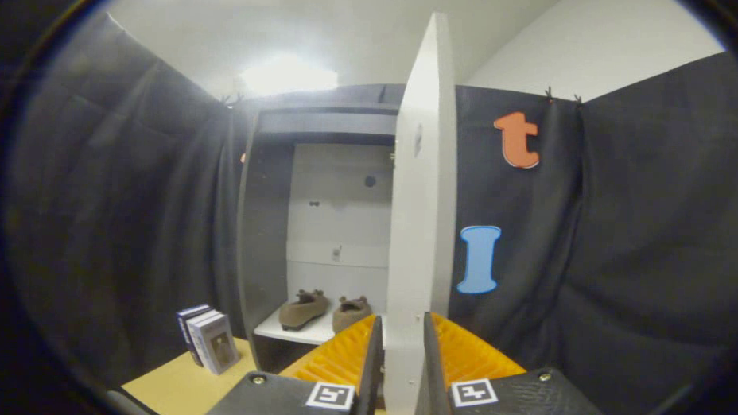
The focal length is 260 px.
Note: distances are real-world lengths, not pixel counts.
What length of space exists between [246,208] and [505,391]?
1.967ft

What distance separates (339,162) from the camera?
0.86 metres

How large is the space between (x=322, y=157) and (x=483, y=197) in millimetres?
620

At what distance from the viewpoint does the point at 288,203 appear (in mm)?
828

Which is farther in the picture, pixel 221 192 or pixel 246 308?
pixel 221 192

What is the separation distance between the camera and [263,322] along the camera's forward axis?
582 mm

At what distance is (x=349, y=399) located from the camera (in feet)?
0.20

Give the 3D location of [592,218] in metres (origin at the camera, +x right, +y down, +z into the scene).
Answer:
(0.836, 0.041, 0.717)

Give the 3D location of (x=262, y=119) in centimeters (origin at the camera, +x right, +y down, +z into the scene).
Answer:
(-27.4, -25.1, 58.7)

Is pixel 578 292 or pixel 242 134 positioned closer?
pixel 578 292

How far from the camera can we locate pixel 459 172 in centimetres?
96.8

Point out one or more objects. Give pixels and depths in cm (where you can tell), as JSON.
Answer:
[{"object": "shoe cabinet", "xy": [263, 235], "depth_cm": 65.1}, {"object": "white bottom shelf", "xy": [287, 332], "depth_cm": 54.2}, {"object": "tan floor", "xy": [184, 386]}]

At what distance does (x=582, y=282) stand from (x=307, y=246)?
1.01 metres

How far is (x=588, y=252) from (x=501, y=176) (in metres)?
0.49

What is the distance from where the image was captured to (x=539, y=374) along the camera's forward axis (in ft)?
0.18

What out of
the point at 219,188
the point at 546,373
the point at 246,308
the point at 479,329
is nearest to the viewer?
the point at 546,373

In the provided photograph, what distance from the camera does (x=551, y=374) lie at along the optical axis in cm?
5.4

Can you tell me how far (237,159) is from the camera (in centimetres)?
112.5
